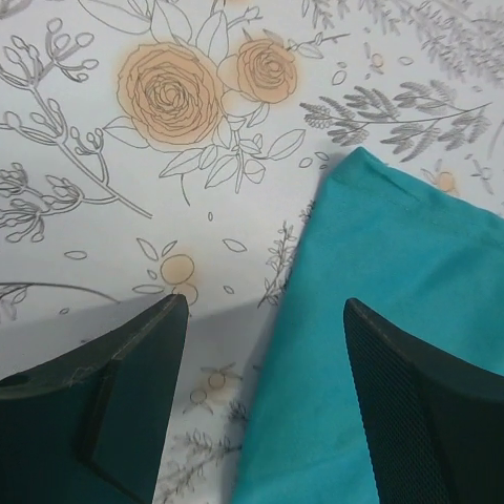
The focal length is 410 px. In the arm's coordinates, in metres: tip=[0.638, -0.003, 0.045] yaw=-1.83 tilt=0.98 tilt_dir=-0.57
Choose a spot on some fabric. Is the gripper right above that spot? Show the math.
Fabric: pixel (455, 273)
Going straight down, the gripper lands at: (245, 302)
Offset right in the picture ≈ 0.103 m
Offset up in the picture ≈ 0.011 m
Picture right, in the arm's axes = (cos(yaw), sin(yaw)) = (cos(-1.83), sin(-1.83)) = (-0.256, -0.967)
Picture up, in the arm's axes = (-sin(yaw), cos(yaw)) = (0.967, -0.256)
Move = offset right × picture right + offset up × picture up = 0.103 × (-0.256, -0.967) + 0.011 × (0.967, -0.256) = (-0.016, -0.102) m
Goal = tip + move = (0.638, -0.003) + (-0.016, -0.102) = (0.622, -0.105) m
Distance to move = √((-0.016)² + (-0.102)²) = 0.103 m
Lined up (within 0.02 m)? 0.103 ≥ 0.02, so no
